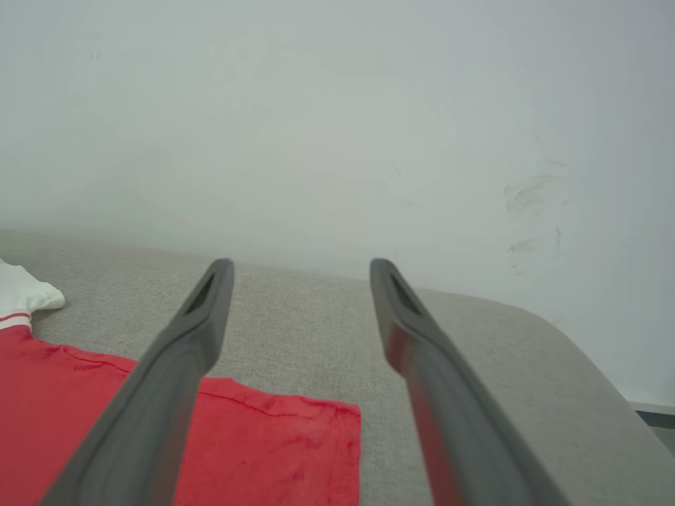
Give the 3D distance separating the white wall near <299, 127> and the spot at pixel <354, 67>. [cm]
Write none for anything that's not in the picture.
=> About 12.2 cm.
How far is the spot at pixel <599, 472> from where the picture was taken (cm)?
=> About 27.1 cm.
